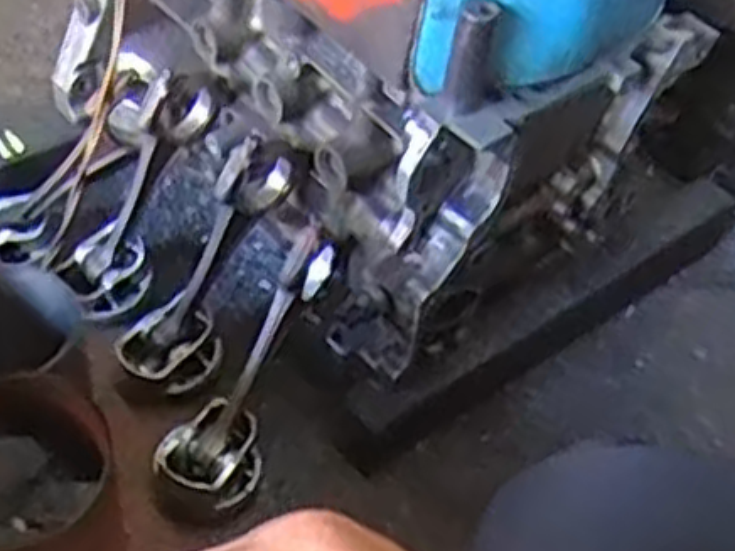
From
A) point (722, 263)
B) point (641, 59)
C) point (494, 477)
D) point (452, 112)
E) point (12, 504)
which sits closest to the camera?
point (12, 504)

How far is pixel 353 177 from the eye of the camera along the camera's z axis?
0.738 meters

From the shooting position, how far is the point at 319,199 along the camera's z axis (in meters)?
0.812

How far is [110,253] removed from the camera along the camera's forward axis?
32.54 inches

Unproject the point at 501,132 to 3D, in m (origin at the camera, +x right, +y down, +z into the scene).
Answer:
(0.077, -0.082, 0.626)

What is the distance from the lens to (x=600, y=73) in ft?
2.185

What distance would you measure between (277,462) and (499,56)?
0.326 meters

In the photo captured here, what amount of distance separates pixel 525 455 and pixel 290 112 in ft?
1.010

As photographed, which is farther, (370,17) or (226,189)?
(226,189)

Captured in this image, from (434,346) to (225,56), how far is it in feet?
0.887

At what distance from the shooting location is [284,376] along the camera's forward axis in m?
0.800

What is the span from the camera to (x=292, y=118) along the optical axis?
0.785m

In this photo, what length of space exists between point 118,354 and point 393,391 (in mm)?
207

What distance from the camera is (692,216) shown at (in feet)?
3.048

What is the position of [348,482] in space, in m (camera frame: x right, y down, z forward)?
(-0.014, 0.150, 0.780)

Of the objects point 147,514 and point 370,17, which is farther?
point 147,514

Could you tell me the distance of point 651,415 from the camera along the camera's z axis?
845 mm

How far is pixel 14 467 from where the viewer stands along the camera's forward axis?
0.571 metres

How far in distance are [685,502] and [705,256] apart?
2.007 feet

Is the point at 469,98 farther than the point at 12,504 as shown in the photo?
Yes

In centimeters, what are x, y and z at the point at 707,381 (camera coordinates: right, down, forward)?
(26.8, 8.4, 87.0)

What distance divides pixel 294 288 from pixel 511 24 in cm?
23.4

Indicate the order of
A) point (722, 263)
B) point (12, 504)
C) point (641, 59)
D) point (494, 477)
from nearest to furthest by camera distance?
point (12, 504) < point (641, 59) < point (494, 477) < point (722, 263)
